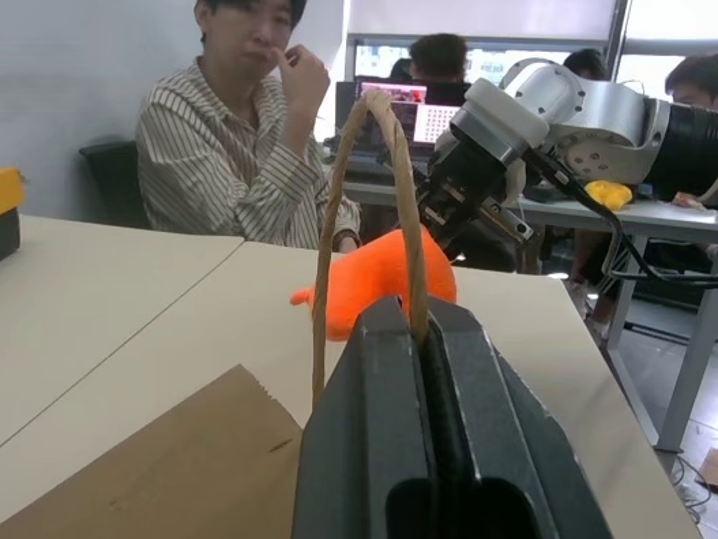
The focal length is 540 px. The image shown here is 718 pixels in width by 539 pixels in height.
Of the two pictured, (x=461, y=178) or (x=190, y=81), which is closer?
(x=461, y=178)

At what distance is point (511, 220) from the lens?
35.9cm

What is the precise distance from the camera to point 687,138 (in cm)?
35.3

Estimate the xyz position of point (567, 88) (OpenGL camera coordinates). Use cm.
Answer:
(13.4, 11.7, -34.9)

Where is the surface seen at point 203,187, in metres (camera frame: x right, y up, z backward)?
(-0.258, 0.135, -0.883)

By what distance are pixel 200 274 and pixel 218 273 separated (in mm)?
20

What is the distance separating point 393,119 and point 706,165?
1.146 feet

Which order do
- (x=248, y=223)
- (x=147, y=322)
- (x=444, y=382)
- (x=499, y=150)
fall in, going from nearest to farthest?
(x=444, y=382), (x=499, y=150), (x=147, y=322), (x=248, y=223)

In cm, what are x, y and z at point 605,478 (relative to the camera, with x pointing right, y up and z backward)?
(16.0, -13.6, -35.1)

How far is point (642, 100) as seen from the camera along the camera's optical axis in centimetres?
36.1

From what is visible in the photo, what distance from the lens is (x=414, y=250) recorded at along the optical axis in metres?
0.08

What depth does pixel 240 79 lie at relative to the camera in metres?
0.95

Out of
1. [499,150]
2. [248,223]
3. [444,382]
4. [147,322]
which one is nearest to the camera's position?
[444,382]

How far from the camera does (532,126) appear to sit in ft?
1.09

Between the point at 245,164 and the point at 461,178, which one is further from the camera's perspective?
the point at 245,164

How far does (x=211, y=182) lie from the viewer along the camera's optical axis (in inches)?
34.95

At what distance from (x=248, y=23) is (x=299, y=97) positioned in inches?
6.22

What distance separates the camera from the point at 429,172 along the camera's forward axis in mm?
348

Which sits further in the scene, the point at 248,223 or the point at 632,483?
the point at 248,223

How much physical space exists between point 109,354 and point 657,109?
0.45 meters

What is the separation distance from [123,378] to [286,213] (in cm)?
53.4

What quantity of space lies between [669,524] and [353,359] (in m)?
0.33

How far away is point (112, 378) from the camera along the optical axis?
41.4 cm
